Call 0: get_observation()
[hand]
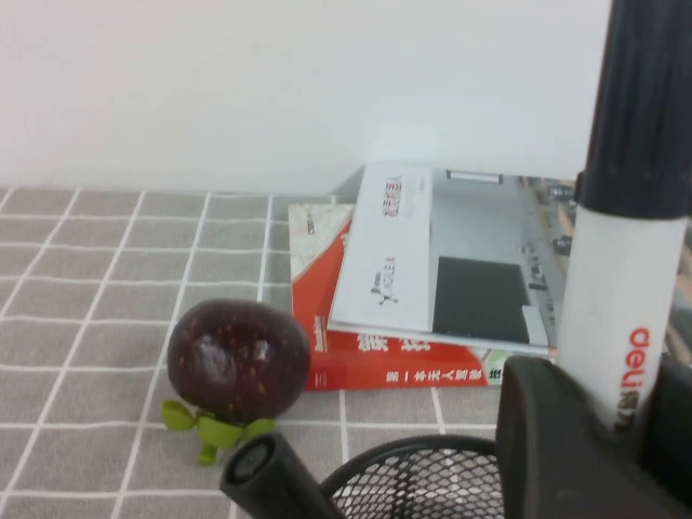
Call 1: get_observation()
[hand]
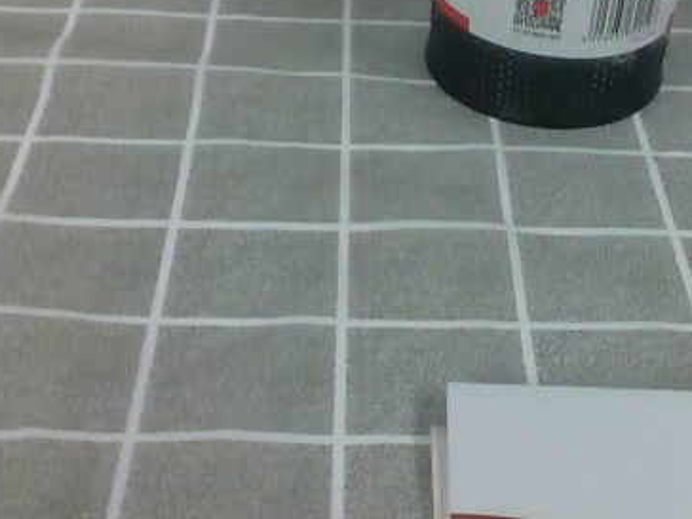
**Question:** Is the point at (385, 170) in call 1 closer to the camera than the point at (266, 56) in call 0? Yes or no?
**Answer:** Yes.

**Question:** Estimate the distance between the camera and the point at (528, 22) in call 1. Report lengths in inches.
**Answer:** 13.8 inches.

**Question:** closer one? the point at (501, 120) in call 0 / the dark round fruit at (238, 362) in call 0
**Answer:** The dark round fruit at (238, 362) in call 0.

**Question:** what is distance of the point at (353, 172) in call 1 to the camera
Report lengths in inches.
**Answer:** 13.8 inches.

